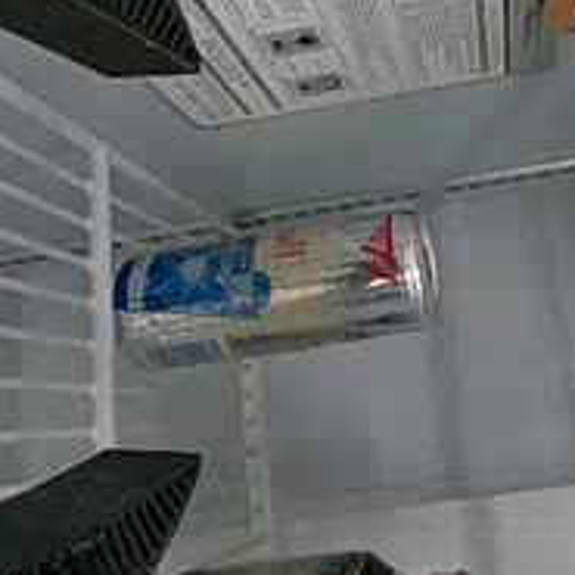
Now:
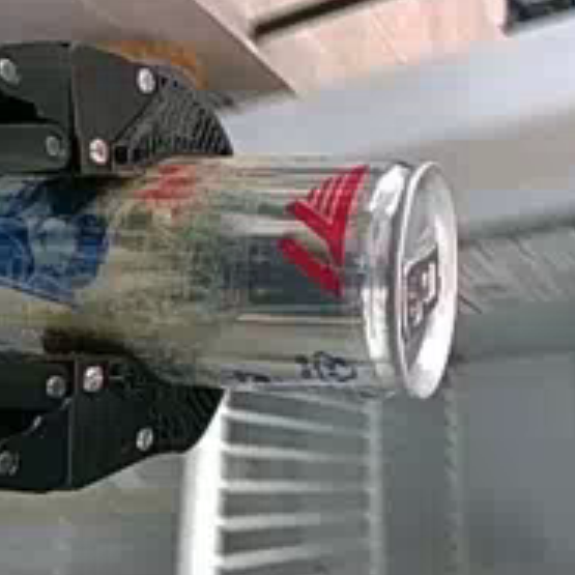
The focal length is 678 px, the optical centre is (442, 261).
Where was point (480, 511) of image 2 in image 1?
[286, 426]
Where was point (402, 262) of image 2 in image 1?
moved
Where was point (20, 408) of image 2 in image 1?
on the gripper
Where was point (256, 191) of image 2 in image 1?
moved
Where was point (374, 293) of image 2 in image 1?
moved
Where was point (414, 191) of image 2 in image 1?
moved
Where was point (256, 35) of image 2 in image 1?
out of view
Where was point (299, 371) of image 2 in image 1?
moved
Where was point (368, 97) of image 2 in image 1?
out of view
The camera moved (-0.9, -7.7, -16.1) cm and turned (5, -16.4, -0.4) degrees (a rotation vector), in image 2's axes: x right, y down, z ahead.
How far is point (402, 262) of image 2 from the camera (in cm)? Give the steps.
Same point in image 1: it moved, so can't triangulate
Depth ≈ 13.1 cm
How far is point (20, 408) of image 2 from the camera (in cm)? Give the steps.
Same point in image 1: it moves with the camera, so can't triangulate
Depth ≈ 11.4 cm
